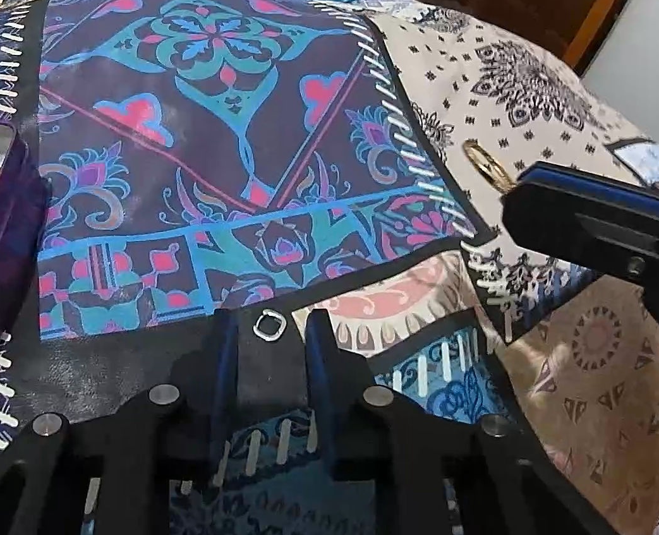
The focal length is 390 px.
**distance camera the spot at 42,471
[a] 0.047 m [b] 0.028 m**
a

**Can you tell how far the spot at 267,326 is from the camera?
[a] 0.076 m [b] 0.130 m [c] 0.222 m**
b

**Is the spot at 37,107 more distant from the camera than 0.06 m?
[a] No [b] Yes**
b

